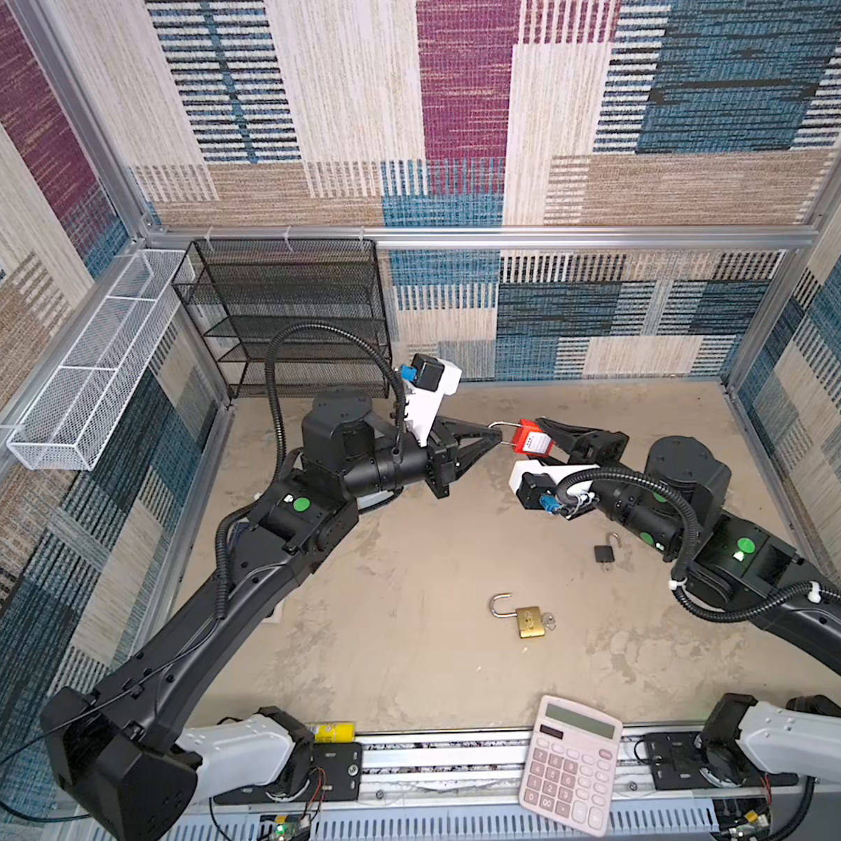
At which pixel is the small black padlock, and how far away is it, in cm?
(598, 555), 95.5 cm
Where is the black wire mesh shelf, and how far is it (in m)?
(241, 290), 1.062 m
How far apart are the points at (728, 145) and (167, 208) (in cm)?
96.1
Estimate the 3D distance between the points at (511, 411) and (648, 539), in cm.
68.5
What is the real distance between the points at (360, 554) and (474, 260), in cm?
60.0
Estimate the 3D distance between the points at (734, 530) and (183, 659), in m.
0.494
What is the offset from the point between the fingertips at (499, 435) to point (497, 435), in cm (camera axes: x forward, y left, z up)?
-0.6, 0.3, 0.0
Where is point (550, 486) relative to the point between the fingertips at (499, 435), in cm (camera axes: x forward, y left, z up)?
-3.4, -5.6, -5.7
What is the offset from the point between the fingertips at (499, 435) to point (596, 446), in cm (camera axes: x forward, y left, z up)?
-8.1, -9.6, -1.1
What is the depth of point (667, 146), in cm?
87.6
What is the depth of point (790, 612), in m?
0.455
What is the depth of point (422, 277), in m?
1.070
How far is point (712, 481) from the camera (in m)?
0.462
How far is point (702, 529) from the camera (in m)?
0.482
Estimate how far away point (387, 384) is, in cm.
54.5
